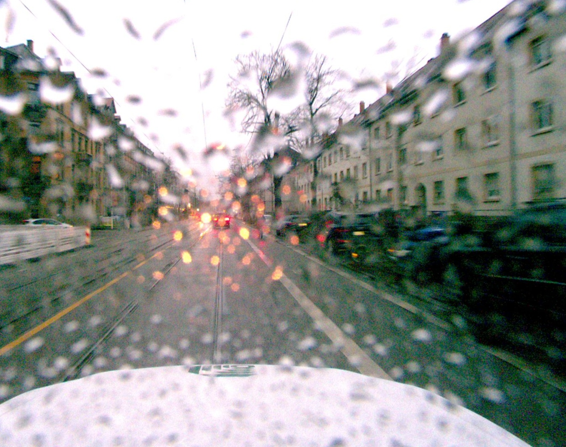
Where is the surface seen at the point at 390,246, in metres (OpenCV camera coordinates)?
(3.17, 0.67, 13.37)

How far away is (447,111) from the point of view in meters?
28.6

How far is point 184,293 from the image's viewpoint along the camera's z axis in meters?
7.83

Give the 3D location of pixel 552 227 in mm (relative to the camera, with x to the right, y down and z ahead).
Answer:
(3396, 36, 5941)

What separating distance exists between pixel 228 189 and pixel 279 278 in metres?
46.5

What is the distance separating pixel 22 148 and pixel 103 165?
105ft

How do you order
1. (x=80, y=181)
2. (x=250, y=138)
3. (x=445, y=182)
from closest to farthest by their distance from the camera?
1. (x=445, y=182)
2. (x=80, y=181)
3. (x=250, y=138)

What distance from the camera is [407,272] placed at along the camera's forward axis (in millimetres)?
10069

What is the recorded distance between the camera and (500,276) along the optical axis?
6497 mm

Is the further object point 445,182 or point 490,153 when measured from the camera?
point 445,182

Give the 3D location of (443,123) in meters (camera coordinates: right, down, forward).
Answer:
(10.36, -6.62, 29.09)

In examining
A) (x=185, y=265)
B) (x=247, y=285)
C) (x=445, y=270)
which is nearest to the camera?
(x=445, y=270)

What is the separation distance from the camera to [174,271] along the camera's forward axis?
10812 millimetres

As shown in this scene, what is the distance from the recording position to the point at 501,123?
77.5 feet

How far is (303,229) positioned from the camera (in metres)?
23.2

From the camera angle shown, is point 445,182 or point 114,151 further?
point 114,151

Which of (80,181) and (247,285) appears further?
(80,181)

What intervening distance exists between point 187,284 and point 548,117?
64.0 feet

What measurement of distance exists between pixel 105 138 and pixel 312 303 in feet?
189

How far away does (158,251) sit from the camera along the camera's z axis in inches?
666

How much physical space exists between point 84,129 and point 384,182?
35547mm

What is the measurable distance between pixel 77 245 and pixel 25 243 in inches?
239

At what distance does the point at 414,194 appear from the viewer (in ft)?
110
